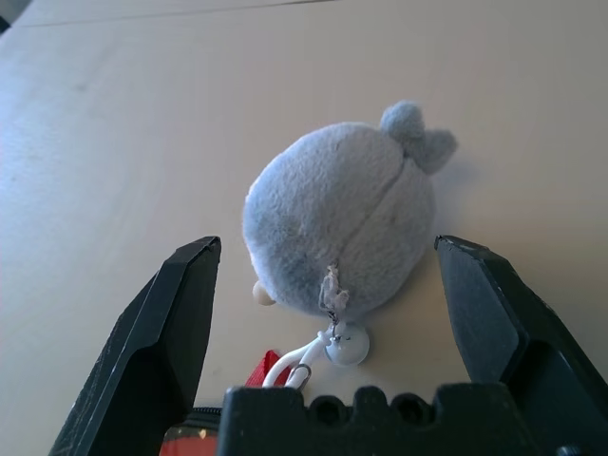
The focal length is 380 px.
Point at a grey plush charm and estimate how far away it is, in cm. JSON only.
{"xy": [338, 213], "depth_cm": 14.5}
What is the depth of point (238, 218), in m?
0.237
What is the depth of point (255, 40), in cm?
33.5
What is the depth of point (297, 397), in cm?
6.2
